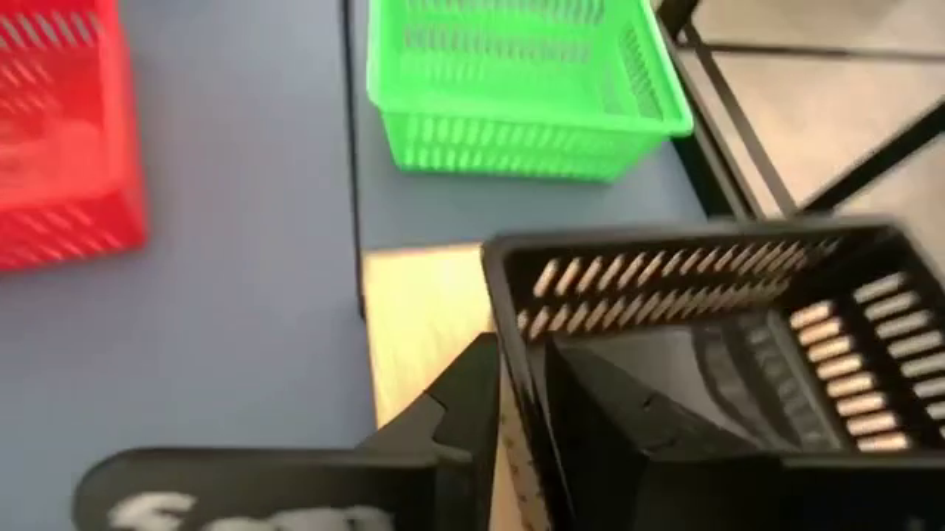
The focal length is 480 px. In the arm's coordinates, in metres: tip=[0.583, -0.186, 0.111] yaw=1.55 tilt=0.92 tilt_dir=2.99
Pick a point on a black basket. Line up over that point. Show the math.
Black basket: at (805, 300)
Spot straight below the gripper: (457, 440)
Error right in the picture ≈ 0.124 m
Error up in the picture ≈ 0.043 m
Picture right, in the arm's axes = (cos(yaw), sin(yaw)) = (cos(1.55), sin(1.55)) = (0.021, 1.000)
Picture up, in the arm's axes = (-sin(yaw), cos(yaw)) = (-1.000, 0.021)
Move = error right × picture right + error up × picture up = 0.124 × (0.021, 1.000) + 0.043 × (-1.000, 0.021) = (-0.040, 0.125) m
Goal = tip + move = (0.583, -0.186) + (-0.040, 0.125) = (0.543, -0.061) m
Distance to move = √((-0.040)² + 0.125²) = 0.131 m
Lined up to begin with (within 0.02 m)? 0.131 ≥ 0.02, so no
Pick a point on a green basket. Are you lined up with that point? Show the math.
Green basket: at (523, 87)
Spot straight below the gripper: (457, 440)
Error right in the picture ≈ 0.036 m
Error up in the picture ≈ 0.211 m
Picture right, in the arm's axes = (cos(yaw), sin(yaw)) = (cos(1.55), sin(1.55)) = (0.021, 1.000)
Picture up, in the arm's axes = (-sin(yaw), cos(yaw)) = (-1.000, 0.021)
Move = error right × picture right + error up × picture up = 0.036 × (0.021, 1.000) + 0.211 × (-1.000, 0.021) = (-0.210, 0.040) m
Goal = tip + move = (0.583, -0.186) + (-0.210, 0.040) = (0.373, -0.146) m
Distance to move = √((-0.210)² + 0.040²) = 0.214 m
Lined up (within 0.02 m)? 0.214 ≥ 0.02, so no
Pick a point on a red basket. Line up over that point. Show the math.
Red basket: at (70, 171)
Spot straight below the gripper: (457, 440)
Error right in the picture ≈ -0.179 m
Error up in the picture ≈ 0.106 m
Picture right, in the arm's axes = (cos(yaw), sin(yaw)) = (cos(1.55), sin(1.55)) = (0.021, 1.000)
Picture up, in the arm's axes = (-sin(yaw), cos(yaw)) = (-1.000, 0.021)
Move = error right × picture right + error up × picture up = -0.179 × (0.021, 1.000) + 0.106 × (-1.000, 0.021) = (-0.110, -0.177) m
Goal = tip + move = (0.583, -0.186) + (-0.110, -0.177) = (0.473, -0.363) m
Distance to move = √((-0.110)² + (-0.177)²) = 0.208 m
Lined up to begin with (within 0.02 m)? 0.208 ≥ 0.02, so no
